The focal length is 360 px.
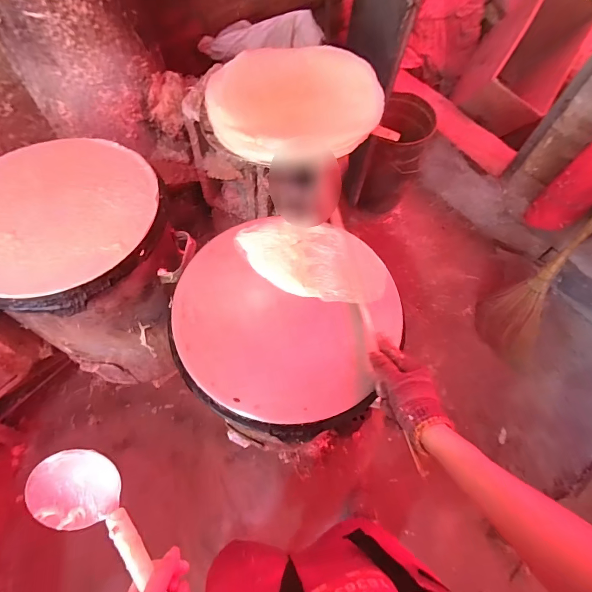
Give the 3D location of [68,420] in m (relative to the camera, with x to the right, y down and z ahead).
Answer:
(-0.754, 0.414, 1.203)

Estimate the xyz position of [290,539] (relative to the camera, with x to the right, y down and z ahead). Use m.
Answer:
(-0.017, 0.751, 1.121)

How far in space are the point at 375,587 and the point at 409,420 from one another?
171 millimetres

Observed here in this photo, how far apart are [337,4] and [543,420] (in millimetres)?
2034

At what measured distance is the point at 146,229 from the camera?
0.653 meters

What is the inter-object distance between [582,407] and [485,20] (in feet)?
6.743

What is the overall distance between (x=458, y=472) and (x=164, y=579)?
12.95 inches

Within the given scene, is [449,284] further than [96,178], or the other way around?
[449,284]

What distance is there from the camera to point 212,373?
546 millimetres

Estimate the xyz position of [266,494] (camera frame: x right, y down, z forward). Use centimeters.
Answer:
(-9.4, 63.9, 116.8)

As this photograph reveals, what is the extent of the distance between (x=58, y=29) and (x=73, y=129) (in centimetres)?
24.7

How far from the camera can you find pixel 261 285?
2.014ft

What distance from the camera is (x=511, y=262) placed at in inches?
61.19

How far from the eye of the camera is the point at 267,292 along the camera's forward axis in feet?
1.995

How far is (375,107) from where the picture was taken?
0.786 meters

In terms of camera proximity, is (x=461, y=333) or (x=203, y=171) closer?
(x=203, y=171)

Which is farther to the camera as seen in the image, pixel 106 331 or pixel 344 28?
pixel 344 28

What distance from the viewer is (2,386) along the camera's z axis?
3.042 ft

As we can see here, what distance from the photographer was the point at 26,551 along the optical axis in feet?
3.446

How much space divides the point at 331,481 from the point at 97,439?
0.784 meters

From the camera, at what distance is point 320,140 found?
0.796 meters

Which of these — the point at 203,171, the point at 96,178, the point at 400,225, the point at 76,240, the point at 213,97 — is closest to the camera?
the point at 76,240

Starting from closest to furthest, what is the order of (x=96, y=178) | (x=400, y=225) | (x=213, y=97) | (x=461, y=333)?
(x=96, y=178)
(x=213, y=97)
(x=461, y=333)
(x=400, y=225)
